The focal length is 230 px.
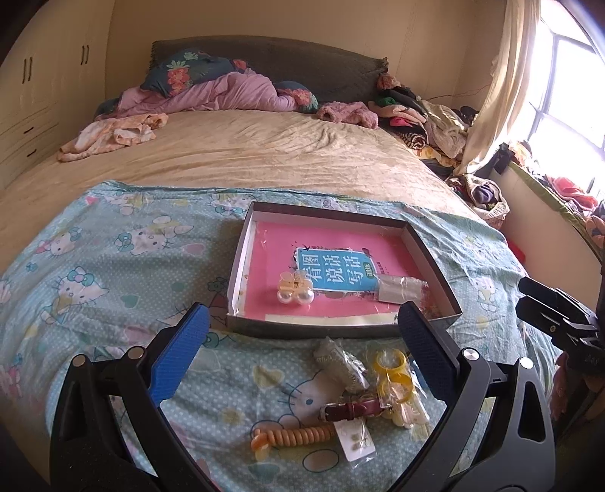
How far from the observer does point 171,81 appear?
34.80 inches

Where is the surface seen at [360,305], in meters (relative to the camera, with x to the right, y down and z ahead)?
(0.076, 0.084, 0.291)

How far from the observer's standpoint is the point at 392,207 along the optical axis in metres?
0.53

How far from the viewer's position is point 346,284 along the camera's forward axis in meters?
0.32

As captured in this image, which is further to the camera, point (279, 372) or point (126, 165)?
point (126, 165)

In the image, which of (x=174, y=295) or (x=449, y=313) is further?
(x=449, y=313)

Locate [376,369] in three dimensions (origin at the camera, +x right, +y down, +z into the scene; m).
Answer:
(0.077, 0.133, 0.208)

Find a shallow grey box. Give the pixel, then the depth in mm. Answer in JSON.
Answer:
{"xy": [242, 242], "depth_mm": 311}

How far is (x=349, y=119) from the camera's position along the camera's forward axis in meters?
1.35

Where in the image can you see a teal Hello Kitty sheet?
[95, 273]

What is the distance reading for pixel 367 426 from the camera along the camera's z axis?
0.18m

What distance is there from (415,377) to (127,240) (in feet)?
1.45

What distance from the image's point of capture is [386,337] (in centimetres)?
25.1

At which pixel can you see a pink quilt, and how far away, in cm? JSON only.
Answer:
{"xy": [212, 95], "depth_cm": 112.0}

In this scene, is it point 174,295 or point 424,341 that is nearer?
point 424,341

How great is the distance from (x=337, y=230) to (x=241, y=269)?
0.19 m

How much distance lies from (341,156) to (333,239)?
47.5 centimetres

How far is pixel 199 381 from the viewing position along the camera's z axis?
181 millimetres

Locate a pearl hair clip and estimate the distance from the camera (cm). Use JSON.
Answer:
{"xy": [295, 291], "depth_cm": 26.7}

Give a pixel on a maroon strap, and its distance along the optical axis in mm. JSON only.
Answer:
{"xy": [352, 411], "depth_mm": 155}

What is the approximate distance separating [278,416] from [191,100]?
1.49 metres

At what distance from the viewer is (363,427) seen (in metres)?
0.17

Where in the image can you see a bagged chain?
[340, 361]
